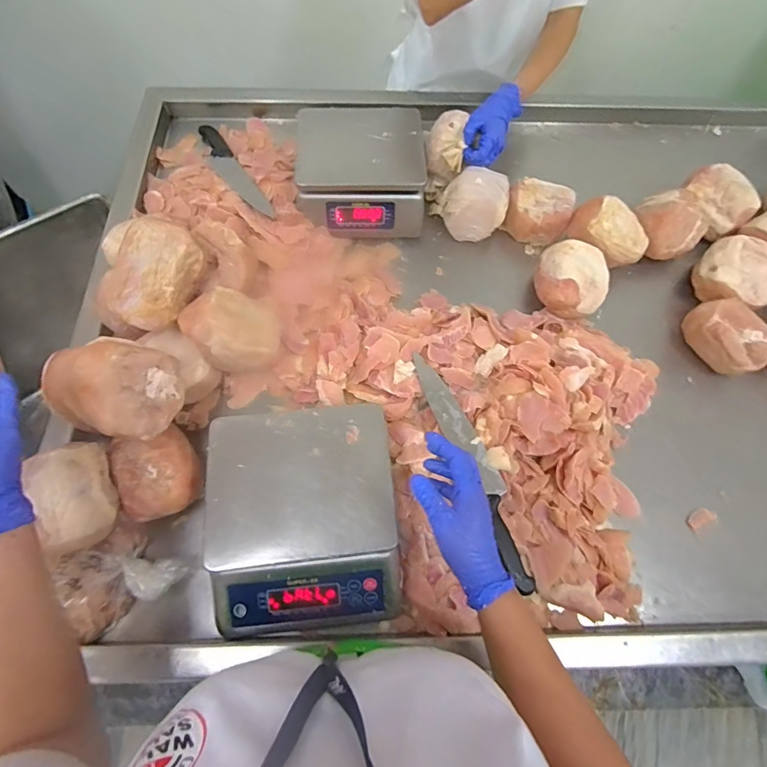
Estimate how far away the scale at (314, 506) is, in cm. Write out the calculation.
Opposite edges: (302, 409), (302, 631)
True size across the line of sight ≈ 28.5 cm
Apparent size = 631 − 409 = 222 px
Focal length ≈ 450 px
Depth = focal length × true size / apparent size = 450 × 28.5 / 222 = 57.8 cm
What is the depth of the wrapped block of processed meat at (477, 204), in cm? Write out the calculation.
Opposite edges: (472, 166), (472, 242)
True size across the line of sight ≈ 14.1 cm
Apparent size = 242 − 166 = 76 px
Depth = focal length × true size / apparent size = 450 × 14.1 / 76 = 83.5 cm
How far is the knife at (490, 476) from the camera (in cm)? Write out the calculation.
Opposite edges: (419, 355), (531, 595)
True size across the line of sight ≈ 38.8 cm
Apparent size = √((531 − 419)² + (595 − 355)²) = 265 px
Depth = focal length × true size / apparent size = 450 × 38.8 / 265 = 65.9 cm
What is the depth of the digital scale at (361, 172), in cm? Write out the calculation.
Opposite edges: (294, 174), (427, 174)
True size across the line of sight ≈ 24.4 cm
Apparent size = 427 − 294 = 133 px
Depth = focal length × true size / apparent size = 450 × 24.4 / 133 = 82.6 cm
